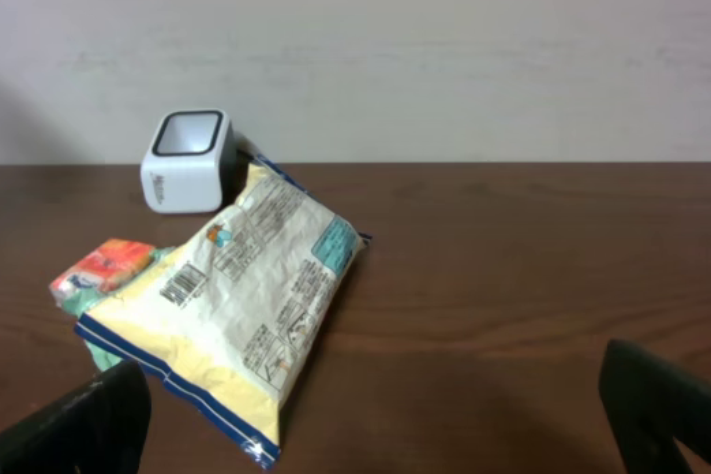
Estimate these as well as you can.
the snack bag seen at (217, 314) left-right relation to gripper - Left
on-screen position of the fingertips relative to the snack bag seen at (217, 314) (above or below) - Below
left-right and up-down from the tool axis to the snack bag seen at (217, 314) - Left by 86 mm; down by 82 mm
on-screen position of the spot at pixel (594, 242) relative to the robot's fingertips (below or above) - Above
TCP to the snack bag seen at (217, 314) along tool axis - 143 mm
